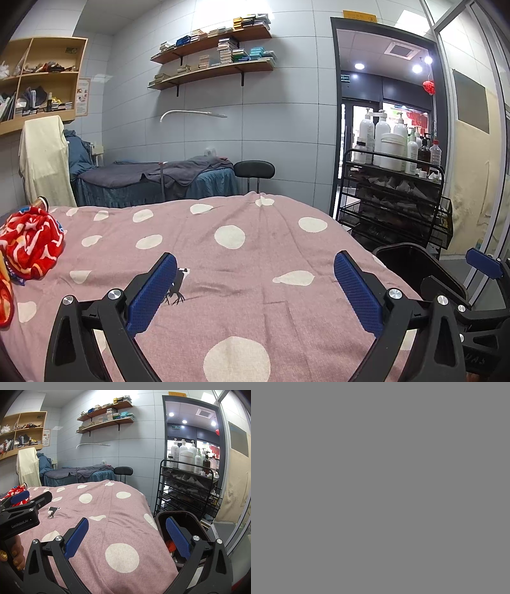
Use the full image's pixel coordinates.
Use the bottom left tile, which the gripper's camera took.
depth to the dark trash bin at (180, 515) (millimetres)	426
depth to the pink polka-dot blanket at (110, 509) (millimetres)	373
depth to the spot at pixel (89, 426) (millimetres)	1359
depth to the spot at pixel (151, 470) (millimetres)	1378
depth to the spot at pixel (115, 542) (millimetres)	192
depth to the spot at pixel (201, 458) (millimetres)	540
